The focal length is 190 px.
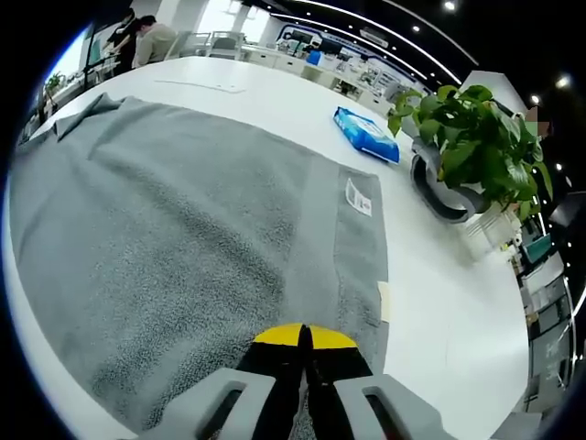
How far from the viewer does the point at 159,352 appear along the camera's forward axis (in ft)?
0.225

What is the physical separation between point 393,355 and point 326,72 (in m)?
2.943

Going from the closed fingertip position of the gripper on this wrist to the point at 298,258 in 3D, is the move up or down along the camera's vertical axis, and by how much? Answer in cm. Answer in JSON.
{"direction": "up", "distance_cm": 3.8}

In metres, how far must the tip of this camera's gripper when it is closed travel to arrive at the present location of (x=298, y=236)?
0.061

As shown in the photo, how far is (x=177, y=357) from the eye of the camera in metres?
0.072

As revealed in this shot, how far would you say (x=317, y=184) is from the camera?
0.205 m

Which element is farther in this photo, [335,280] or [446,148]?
[446,148]

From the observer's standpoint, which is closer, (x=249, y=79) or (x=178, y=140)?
(x=178, y=140)

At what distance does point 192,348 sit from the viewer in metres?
0.079

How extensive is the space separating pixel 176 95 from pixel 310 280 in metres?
0.406

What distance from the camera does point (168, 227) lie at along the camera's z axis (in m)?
0.115

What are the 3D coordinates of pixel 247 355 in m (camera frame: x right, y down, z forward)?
(-0.023, 0.052, 0.069)

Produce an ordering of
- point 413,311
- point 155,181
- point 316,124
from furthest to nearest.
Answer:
1. point 316,124
2. point 413,311
3. point 155,181

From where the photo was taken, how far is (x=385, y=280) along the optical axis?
0.160 metres

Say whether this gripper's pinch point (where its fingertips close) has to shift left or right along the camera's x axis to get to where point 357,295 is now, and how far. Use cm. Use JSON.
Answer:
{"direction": "right", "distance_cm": 3.2}

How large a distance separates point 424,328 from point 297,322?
0.132 meters

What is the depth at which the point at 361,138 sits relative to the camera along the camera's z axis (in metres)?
0.307

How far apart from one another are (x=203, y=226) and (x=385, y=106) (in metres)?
2.583

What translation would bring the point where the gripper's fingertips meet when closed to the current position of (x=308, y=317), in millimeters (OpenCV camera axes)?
(-7, -2, -11)

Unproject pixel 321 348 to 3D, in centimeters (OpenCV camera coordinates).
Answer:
(0.9, 5.2, 7.7)

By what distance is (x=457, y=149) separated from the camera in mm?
208

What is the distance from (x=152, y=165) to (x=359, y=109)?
0.700 metres

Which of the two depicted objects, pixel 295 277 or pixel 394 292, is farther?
pixel 394 292

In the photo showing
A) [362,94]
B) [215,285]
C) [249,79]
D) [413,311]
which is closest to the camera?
[215,285]

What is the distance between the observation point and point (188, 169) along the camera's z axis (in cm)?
15.2

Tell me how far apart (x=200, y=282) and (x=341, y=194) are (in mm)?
168

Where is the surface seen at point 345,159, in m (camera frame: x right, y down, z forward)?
(0.068, -0.113, 0.274)
